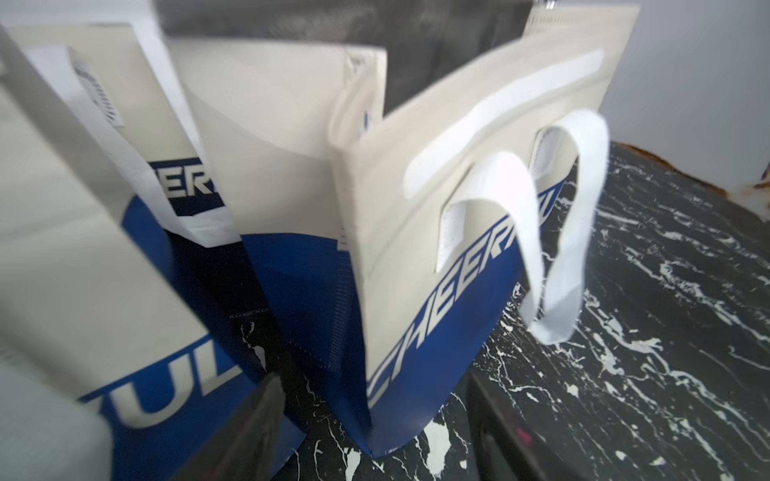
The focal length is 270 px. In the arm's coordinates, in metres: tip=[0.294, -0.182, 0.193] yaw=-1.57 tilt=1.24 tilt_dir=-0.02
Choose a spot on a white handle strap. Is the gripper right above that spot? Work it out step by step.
White handle strap: pixel (482, 184)
Where the gripper would land: (367, 458)
Gap right in the image ≈ 0.033 m
Gap up in the image ≈ 0.043 m
Image right, in the arm's axes = (cos(yaw), sin(yaw)) = (cos(-1.57), sin(-1.57)) = (0.001, -1.000)
Image up, in the arm's axes = (-sin(yaw), cos(yaw)) = (1.000, 0.001)
Move = gap right * image right + gap up * image up = 0.033 * (0.001, -1.000) + 0.043 * (1.000, 0.001) = (0.043, -0.033) m
Goal = tip + move = (0.294, -0.182) + (0.043, -0.033) = (0.337, -0.215) m
Length of the move = sqrt(0.043^2 + (-0.033)^2) = 0.054 m
Lined up (within 0.02 m)? 0.054 >= 0.02, so no
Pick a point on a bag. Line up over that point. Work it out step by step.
Bag: pixel (118, 348)
Where the gripper would land: (367, 458)
Gap right in the image ≈ -0.084 m
Gap up in the image ≈ 0.006 m
Image right, in the arm's axes = (cos(yaw), sin(yaw)) = (cos(-1.57), sin(-1.57)) = (0.001, -1.000)
Image up, in the arm's axes = (-sin(yaw), cos(yaw)) = (1.000, 0.001)
Move = gap right * image right + gap up * image up = -0.084 * (0.001, -1.000) + 0.006 * (1.000, 0.001) = (0.006, 0.084) m
Goal = tip + move = (0.294, -0.182) + (0.006, 0.084) = (0.300, -0.098) m
Length of the move = sqrt(0.006^2 + 0.084^2) = 0.084 m
Lined up already (within 0.02 m)? 0.084 >= 0.02, so no
